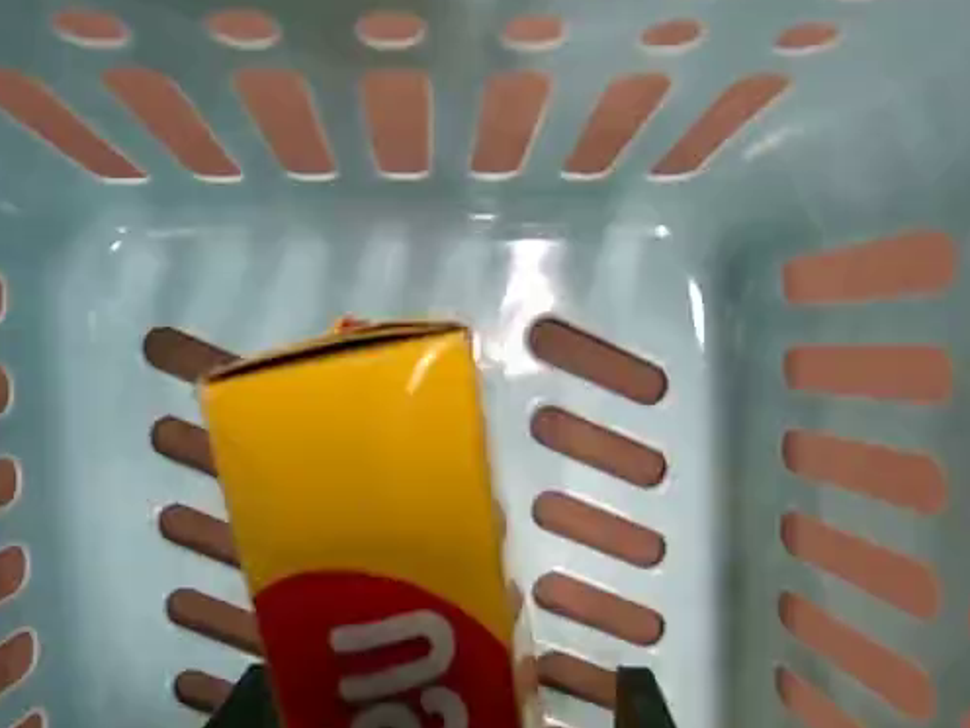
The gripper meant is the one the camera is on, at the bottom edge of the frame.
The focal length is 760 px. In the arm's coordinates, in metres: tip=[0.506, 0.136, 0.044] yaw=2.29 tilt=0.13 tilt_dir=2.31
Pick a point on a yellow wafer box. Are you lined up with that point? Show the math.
Yellow wafer box: at (374, 613)
Going straight down, the gripper lands at: (454, 693)
Error right in the picture ≈ -0.014 m
Error up in the picture ≈ 0.036 m
Picture right, in the arm's axes = (cos(yaw), sin(yaw)) = (cos(2.29), sin(2.29)) = (-0.659, 0.752)
Picture up, in the arm's axes = (-sin(yaw), cos(yaw)) = (-0.752, -0.659)
Move = error right × picture right + error up × picture up = -0.014 × (-0.659, 0.752) + 0.036 × (-0.752, -0.659) = (-0.018, -0.034) m
Target = tip + move = (0.506, 0.136) + (-0.018, -0.034) = (0.488, 0.102) m
Length of the move = √((-0.018)² + (-0.034)²) = 0.038 m
Lined up (within 0.02 m)? 0.038 ≥ 0.02, so no
